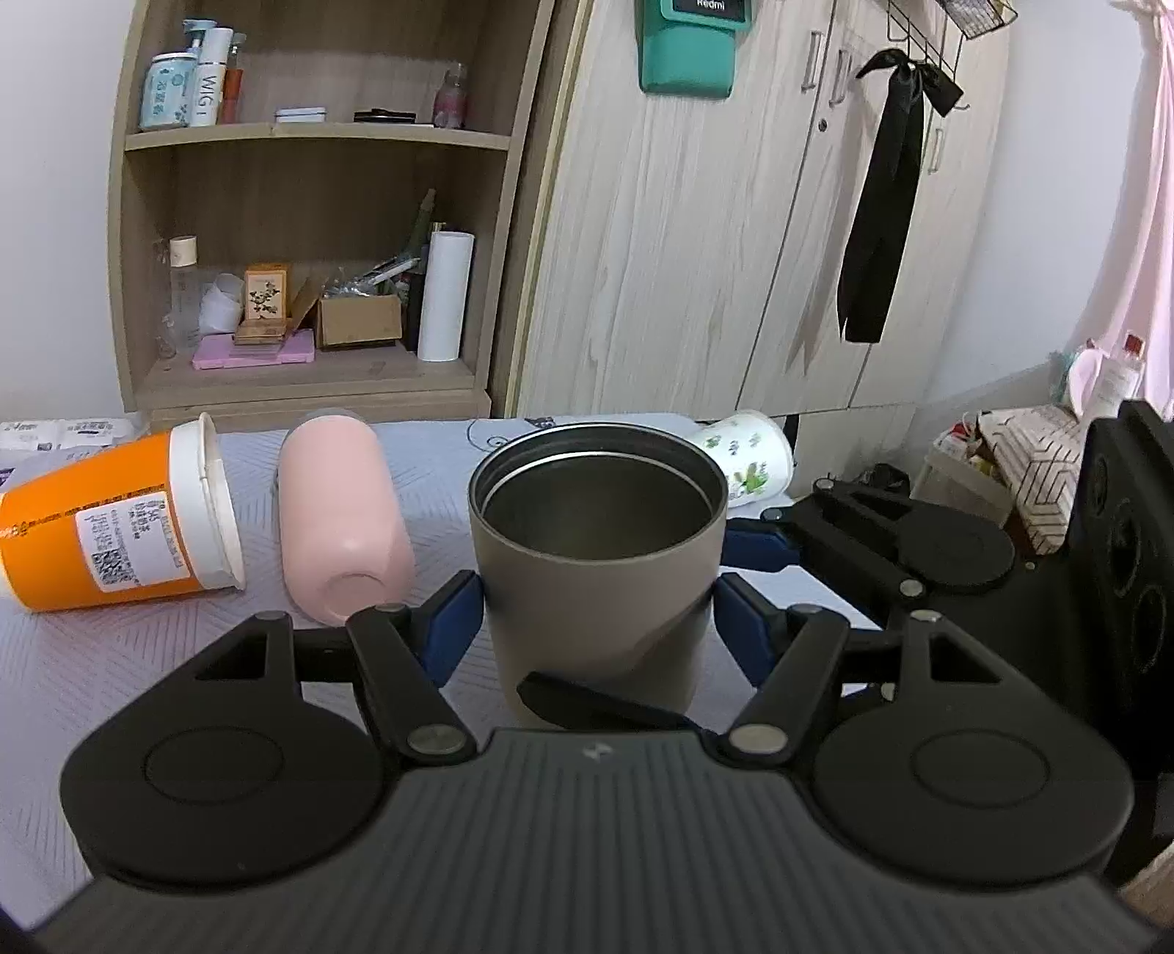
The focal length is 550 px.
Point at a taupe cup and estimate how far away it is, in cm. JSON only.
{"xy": [596, 525], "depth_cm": 17.1}
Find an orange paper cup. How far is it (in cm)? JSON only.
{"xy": [136, 521], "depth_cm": 16.5}
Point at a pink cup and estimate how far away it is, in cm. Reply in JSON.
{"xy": [348, 558], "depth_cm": 20.3}
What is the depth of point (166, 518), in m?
0.17
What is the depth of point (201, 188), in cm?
59.9
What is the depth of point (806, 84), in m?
0.62
